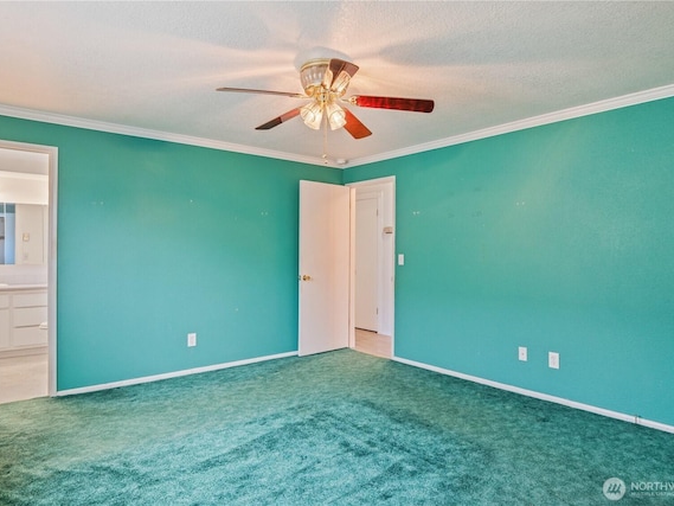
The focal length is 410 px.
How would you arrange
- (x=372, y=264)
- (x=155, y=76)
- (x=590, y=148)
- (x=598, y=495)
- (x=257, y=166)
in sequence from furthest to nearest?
(x=372, y=264) > (x=257, y=166) > (x=590, y=148) > (x=155, y=76) > (x=598, y=495)

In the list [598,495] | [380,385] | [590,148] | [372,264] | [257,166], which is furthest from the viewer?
[372,264]

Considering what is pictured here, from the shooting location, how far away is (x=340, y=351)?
497 cm

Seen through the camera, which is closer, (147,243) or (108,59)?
(108,59)

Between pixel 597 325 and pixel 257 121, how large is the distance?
10.3 feet

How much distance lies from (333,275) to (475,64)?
3066mm

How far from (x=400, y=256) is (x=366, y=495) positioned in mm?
2819

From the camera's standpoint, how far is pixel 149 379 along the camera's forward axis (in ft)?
12.4

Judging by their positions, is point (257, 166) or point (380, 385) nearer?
point (380, 385)

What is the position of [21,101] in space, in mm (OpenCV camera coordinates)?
(-2342, -1127, 3005)

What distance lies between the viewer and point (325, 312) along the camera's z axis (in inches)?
193

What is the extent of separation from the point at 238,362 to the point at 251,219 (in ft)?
5.04

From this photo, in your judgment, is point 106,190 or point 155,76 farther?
point 106,190

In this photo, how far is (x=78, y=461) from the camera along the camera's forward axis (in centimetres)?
231

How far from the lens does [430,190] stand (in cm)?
423

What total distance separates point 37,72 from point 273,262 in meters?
2.69

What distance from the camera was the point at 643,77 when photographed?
8.40 ft

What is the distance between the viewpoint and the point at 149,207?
380 centimetres

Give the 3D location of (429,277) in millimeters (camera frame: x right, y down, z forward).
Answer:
(959, 258, 4249)

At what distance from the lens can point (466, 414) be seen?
10.0 ft

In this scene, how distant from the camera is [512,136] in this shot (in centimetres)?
357

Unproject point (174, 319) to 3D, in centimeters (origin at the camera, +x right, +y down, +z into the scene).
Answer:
(-158, 65, 395)

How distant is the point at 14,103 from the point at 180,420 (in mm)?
2678
